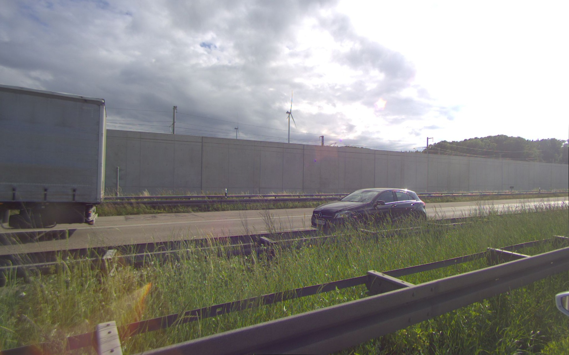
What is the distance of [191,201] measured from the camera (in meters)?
17.8

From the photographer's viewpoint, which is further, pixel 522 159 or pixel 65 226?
pixel 522 159

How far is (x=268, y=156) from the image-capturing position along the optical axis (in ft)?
89.2

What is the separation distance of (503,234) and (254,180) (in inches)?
902

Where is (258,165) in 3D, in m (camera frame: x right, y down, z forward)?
(-2.58, -1.23, 26.69)

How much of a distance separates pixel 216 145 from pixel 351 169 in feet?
50.4

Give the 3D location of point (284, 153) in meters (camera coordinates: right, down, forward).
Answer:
(-0.25, -2.47, 28.02)

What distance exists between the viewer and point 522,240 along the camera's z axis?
489 cm

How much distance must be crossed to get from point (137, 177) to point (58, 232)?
100.0 inches

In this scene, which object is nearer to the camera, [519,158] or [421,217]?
[421,217]

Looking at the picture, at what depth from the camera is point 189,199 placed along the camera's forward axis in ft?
58.6

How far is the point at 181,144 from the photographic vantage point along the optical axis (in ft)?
76.4

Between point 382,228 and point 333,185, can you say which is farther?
point 333,185

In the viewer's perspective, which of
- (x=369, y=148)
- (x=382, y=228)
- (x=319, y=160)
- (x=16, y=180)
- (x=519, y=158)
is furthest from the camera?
(x=519, y=158)

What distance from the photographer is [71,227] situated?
9.78 m

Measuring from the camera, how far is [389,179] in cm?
3560

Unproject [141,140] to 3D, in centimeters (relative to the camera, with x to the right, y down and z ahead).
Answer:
(-455, -119, 915)

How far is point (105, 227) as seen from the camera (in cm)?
995

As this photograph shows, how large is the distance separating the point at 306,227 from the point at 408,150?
105ft

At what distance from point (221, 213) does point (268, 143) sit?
13.1 metres

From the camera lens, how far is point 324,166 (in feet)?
100

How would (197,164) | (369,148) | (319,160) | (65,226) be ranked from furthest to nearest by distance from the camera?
(369,148), (319,160), (197,164), (65,226)

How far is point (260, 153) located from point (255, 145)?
0.88 metres
